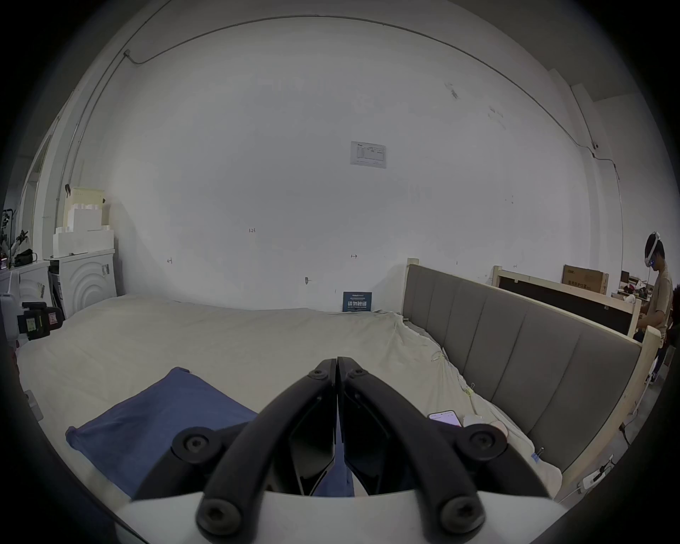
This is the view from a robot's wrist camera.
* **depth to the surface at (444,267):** 124.8 cm
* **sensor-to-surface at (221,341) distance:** 68.5 cm
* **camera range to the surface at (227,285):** 112.5 cm
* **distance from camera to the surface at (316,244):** 114.9 cm
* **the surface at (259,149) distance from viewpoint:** 102.0 cm
